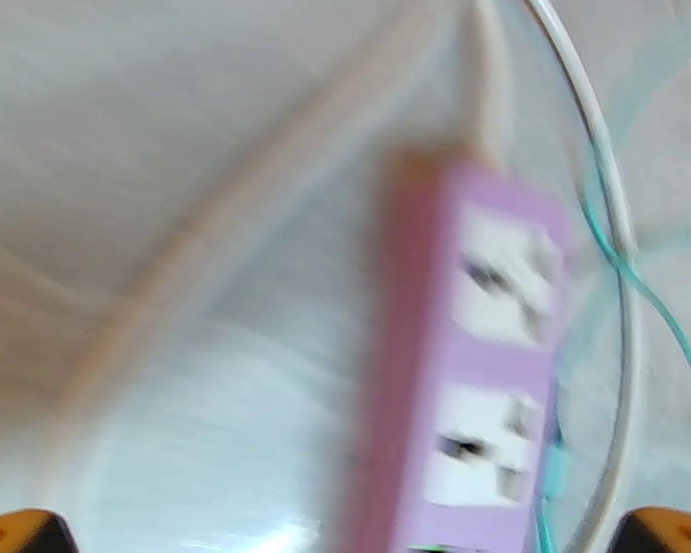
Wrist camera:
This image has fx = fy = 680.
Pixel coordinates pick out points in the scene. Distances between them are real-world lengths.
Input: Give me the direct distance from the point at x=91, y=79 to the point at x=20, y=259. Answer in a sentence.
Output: The point at x=20, y=259 lies at a distance from the point at x=91, y=79 of about 5.4 centimetres.
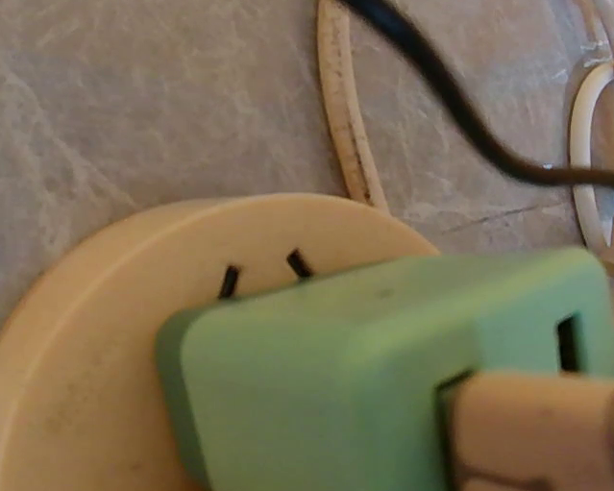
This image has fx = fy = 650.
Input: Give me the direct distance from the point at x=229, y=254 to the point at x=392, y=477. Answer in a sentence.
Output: The point at x=392, y=477 lies at a distance from the point at x=229, y=254 of about 4.8 centimetres.
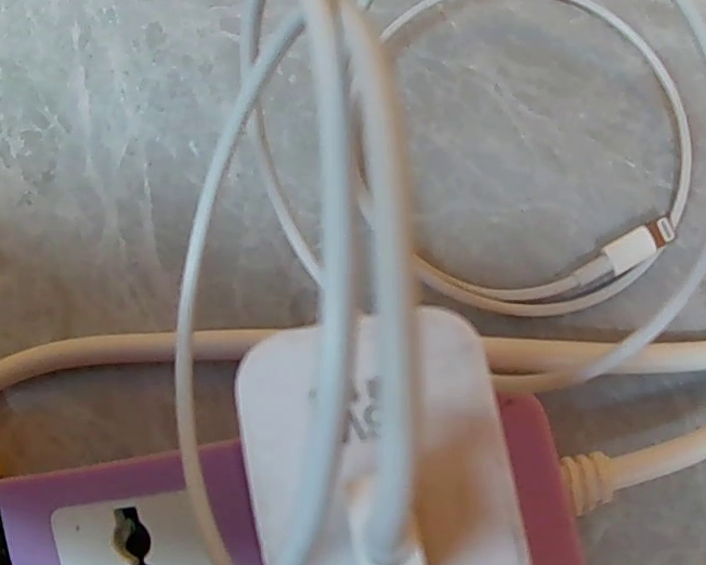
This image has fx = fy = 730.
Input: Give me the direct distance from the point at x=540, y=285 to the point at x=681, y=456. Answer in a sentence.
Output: The point at x=681, y=456 lies at a distance from the point at x=540, y=285 of about 5.3 centimetres.
